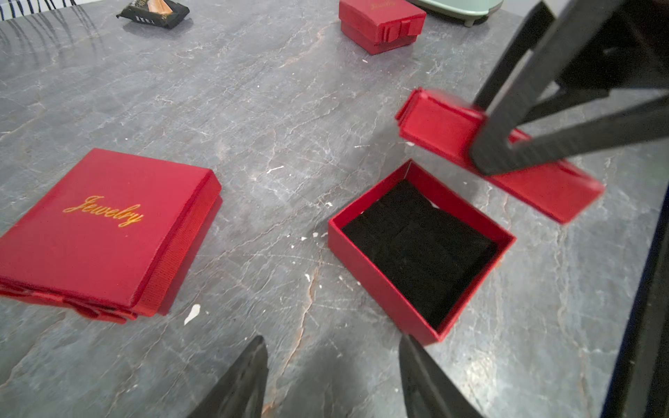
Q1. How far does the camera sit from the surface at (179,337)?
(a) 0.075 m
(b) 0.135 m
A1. (b)

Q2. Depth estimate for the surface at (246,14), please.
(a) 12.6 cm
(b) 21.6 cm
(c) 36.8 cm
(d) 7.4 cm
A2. (c)

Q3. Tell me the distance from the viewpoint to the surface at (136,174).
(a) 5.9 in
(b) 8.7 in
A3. (a)

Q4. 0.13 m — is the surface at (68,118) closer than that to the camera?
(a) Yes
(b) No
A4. (b)

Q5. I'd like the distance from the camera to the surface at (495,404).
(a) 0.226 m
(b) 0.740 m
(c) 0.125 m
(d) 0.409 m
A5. (c)

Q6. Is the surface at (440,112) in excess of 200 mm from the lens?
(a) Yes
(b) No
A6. (b)

